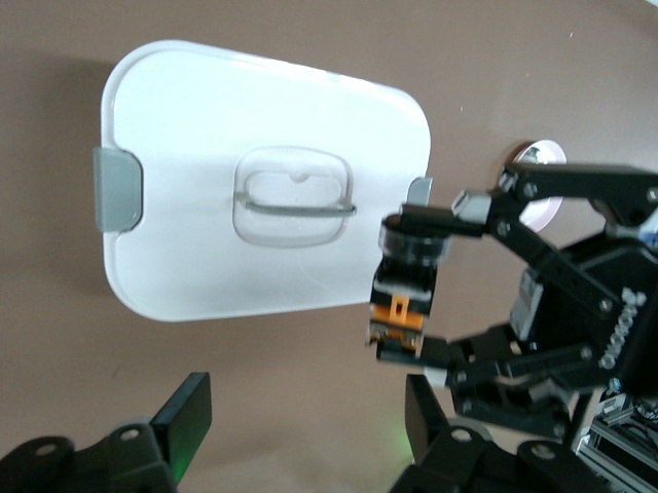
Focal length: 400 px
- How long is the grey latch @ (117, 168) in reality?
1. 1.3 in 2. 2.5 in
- 2.
